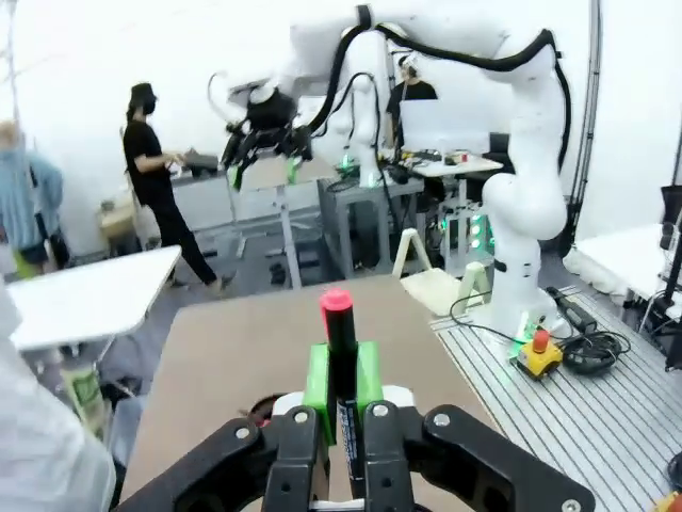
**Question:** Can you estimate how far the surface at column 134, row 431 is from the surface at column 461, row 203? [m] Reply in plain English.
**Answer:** The segment joining the surface at column 461, row 203 and the surface at column 134, row 431 has a length of 2.53 m.

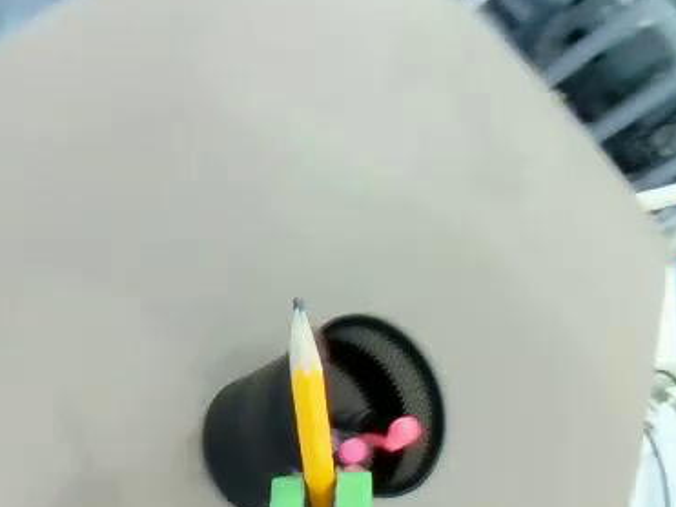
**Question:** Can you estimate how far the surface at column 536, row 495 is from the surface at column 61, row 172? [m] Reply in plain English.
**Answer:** The segment joining the surface at column 61, row 172 and the surface at column 536, row 495 has a length of 0.39 m.

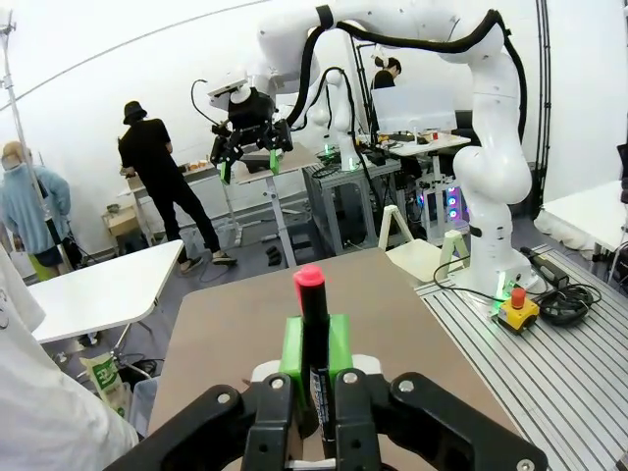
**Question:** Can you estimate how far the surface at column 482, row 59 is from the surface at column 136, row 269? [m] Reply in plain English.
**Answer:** The segment joining the surface at column 136, row 269 and the surface at column 482, row 59 has a length of 1.34 m.

